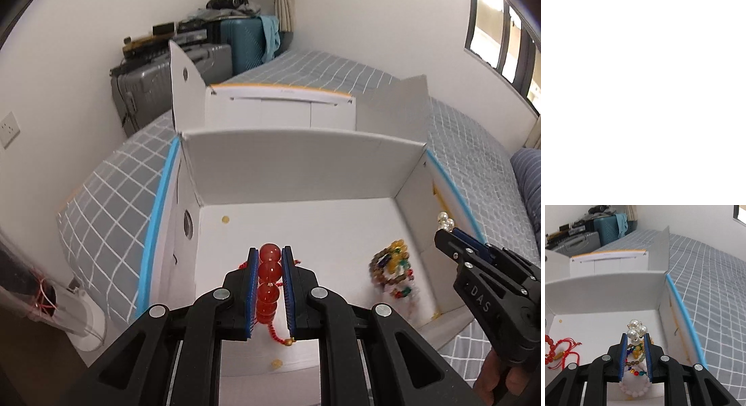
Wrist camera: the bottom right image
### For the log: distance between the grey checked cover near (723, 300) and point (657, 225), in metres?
0.990 m

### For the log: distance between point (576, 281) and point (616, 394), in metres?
0.251 m

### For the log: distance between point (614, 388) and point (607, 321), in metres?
0.165 m

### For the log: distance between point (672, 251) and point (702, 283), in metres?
0.381 m

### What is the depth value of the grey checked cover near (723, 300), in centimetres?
38.0 cm

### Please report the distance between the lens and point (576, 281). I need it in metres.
0.203 m

